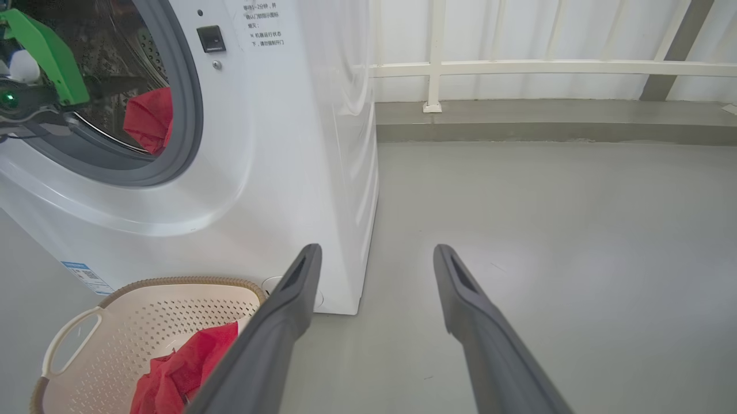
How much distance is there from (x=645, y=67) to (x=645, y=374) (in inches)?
45.25

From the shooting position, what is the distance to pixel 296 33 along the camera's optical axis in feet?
0.790

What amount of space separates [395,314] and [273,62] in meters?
0.466

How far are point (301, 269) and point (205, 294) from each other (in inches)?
19.35

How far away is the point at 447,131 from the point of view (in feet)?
3.517

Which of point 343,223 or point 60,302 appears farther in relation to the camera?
point 60,302

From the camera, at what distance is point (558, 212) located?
29.37 inches

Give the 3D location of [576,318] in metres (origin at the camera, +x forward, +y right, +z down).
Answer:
(0.521, 0.394, 0.168)

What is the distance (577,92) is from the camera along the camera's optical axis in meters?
1.146

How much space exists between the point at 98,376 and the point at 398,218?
0.673 m

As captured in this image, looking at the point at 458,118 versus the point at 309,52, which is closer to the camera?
the point at 309,52

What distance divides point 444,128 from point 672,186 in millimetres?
715

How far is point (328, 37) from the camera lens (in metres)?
0.304

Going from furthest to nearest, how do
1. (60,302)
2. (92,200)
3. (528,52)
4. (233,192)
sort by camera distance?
(528,52) → (60,302) → (92,200) → (233,192)

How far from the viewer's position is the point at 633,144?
977mm

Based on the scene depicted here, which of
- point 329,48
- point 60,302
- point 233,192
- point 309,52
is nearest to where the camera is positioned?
point 309,52

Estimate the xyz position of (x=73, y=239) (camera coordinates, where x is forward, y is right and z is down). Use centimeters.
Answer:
(48.6, -52.1, 1.8)

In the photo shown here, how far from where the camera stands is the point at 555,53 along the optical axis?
1009 mm

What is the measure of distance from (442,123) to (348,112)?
2.461 feet

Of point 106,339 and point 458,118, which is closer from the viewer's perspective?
point 106,339

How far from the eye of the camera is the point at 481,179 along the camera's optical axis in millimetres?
891

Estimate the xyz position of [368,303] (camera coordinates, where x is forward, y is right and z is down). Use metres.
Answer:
(0.584, 0.002, 0.152)

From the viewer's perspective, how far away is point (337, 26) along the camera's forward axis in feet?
1.123
